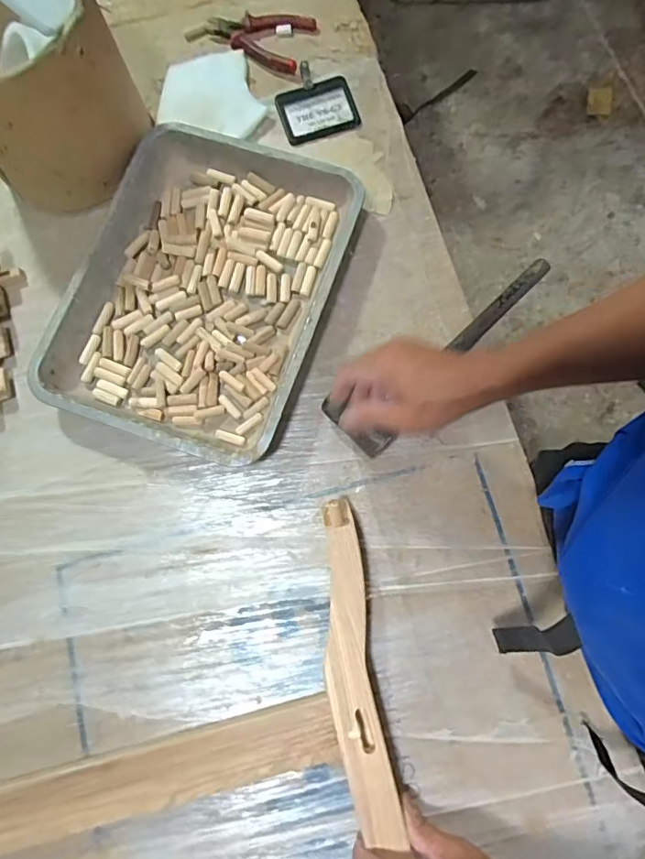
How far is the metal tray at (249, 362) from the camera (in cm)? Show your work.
Endpoints: (255, 143), (139, 436)
Physical size ≈ 38.1 cm
Size in pixels = √((255 - 139)² + (436 - 143)²) = 315 px
Focal length ≈ 510 px
Distance from the camera = focal length · physical size / size in pixels = 510 · 38.1 / 315 = 61.7 cm
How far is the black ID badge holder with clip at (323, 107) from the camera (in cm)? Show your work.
Endpoints: (281, 122), (354, 100)
Physical size ≈ 10.3 cm
Size in pixels = √((354 - 281)² + (122 - 100)²) = 76 px
Distance from the camera = focal length · physical size / size in pixels = 510 · 10.3 / 76 = 69.1 cm
